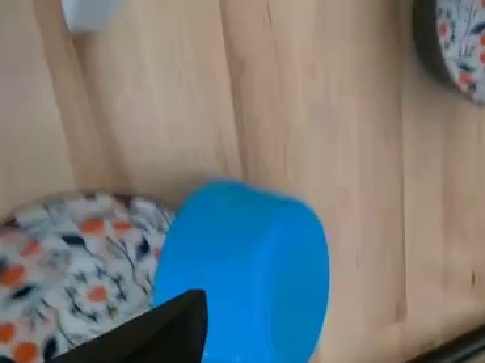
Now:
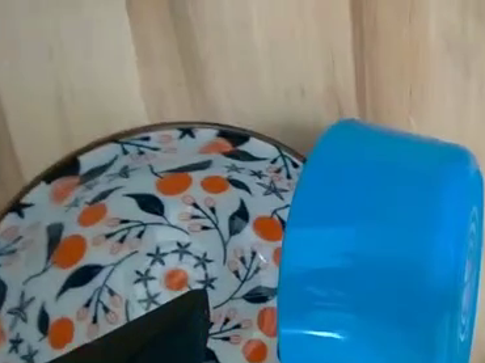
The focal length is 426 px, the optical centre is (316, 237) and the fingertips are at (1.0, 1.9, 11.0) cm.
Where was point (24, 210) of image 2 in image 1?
out of view
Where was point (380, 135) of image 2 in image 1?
[234, 191]
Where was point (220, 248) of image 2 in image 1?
[130, 270]
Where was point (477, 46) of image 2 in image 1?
[340, 117]
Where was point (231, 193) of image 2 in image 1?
[134, 231]
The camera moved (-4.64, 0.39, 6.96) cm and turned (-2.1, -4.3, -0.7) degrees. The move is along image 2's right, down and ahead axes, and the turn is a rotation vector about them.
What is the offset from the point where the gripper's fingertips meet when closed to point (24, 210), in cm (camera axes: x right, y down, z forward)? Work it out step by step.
In image 1: out of view, so can't triangulate
Depth by eye ≈ 10.2 cm
Right of the camera = (x − centre x) × depth ÷ focal length = (24 − 316) × 10.2 ÷ 426 = -7.0 cm
Down from the camera = (y − centre y) × depth ÷ focal length = (210 − 237) × 10.2 ÷ 426 = -0.6 cm
From the fingertips = (right, down, depth) − fingertips = (-7.0, -0.6, 10.2) − (1.0, 1.9, 11.0) = (-8.0, -2.5, -0.8) cm
Between the fingers? no
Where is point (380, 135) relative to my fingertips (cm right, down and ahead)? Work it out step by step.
In image 1: (234, 191)
Lens distortion: small
Without the rotation = (234, 191) rotated by (2.1, 4.3, 0.7) degrees = (267, 175)
Parallax in x = 267 − 380 = -113 px
Pixels from centre = 267 − 316 = -49 px
Depth = (focal length × move right − pixels from centre × move ahead) ÷ parallax = (426 × (-4.64) − (-49) × 6.96) ÷ (-113) = (-1976.64 − (-341.04)) ÷ (-113) = -1635.6 ÷ (-113) = 14.5 cm
Right of the camera = (x − centre x) × depth ÷ focal length = (380 − 316) × 14.5 ÷ 426 = 2.2 cm
Down from the camera = (y − centre y) × depth ÷ focal length = (135 − 237) × 14.5 ÷ 426 = -3.5 cm
From the fingertips = (right, down, depth) − fingertips = (2.2, -3.5, 14.5) − (1.0, 1.9, 11.0) = (1.2, -5.4, 3.5) cm
Between the fingers? no
